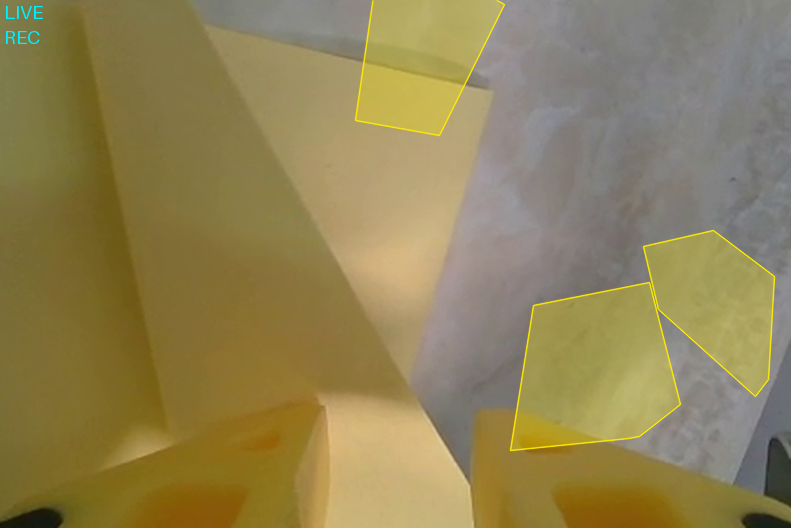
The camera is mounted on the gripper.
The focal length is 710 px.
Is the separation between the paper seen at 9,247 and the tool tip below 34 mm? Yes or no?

No

